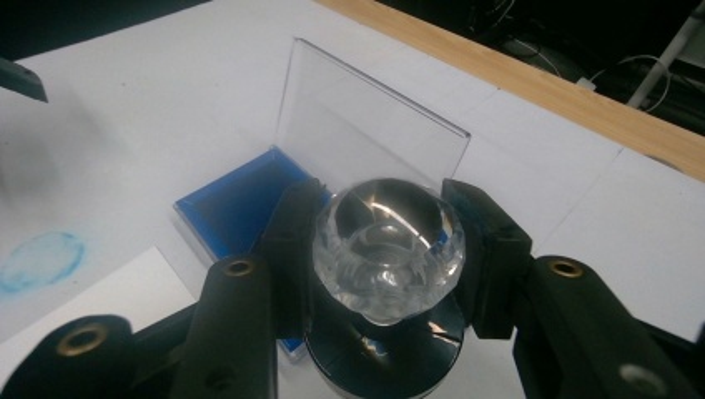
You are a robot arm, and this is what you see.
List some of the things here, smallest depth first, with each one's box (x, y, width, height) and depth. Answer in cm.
white paper: [0, 248, 195, 138]; 21.9 cm
blue ink pad: [175, 146, 136, 215]; 23.9 cm

